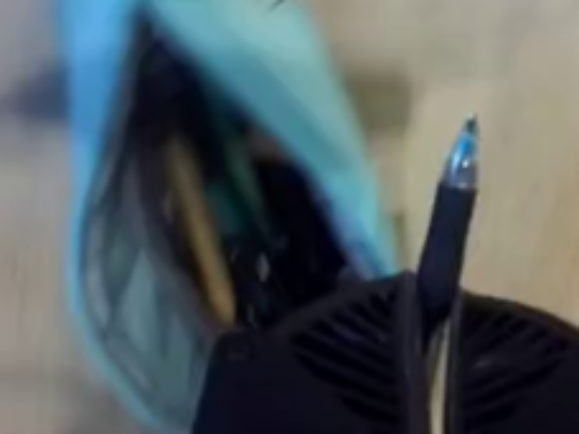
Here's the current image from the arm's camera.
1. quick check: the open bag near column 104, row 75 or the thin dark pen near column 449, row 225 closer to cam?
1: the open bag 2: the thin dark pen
2: the thin dark pen
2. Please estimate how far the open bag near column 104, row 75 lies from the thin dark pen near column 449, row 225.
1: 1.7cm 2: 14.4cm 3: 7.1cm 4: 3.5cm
2: 14.4cm
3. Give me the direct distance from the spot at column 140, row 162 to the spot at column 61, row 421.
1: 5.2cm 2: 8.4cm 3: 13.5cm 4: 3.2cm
3: 13.5cm
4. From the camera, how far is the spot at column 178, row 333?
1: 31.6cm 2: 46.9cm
1: 31.6cm
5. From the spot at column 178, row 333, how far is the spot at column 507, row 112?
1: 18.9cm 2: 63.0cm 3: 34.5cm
1: 18.9cm
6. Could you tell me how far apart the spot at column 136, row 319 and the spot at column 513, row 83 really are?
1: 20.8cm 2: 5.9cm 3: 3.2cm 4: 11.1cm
1: 20.8cm
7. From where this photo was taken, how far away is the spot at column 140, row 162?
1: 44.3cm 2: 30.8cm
2: 30.8cm
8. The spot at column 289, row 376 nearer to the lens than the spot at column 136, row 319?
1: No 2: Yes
2: Yes
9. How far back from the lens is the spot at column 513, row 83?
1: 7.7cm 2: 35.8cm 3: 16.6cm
2: 35.8cm
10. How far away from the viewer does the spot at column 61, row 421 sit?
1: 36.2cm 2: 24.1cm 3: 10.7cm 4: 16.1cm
1: 36.2cm
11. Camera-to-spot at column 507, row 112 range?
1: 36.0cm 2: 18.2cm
1: 36.0cm
